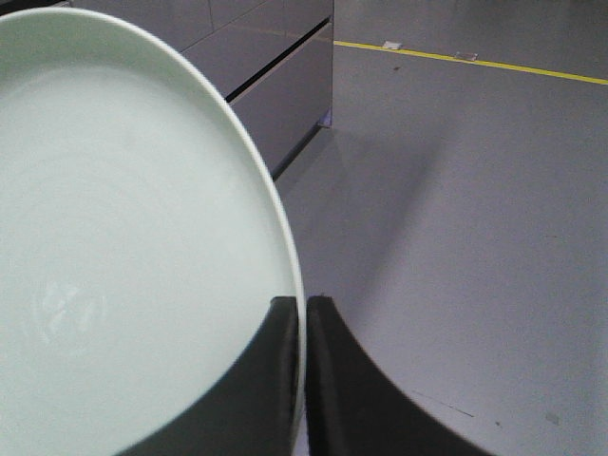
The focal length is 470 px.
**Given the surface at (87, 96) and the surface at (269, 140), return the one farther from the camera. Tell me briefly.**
The surface at (269, 140) is the more distant one.

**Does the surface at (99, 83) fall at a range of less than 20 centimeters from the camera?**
Yes.

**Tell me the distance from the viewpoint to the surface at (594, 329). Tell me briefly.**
Somewhere near 130.8 centimeters.

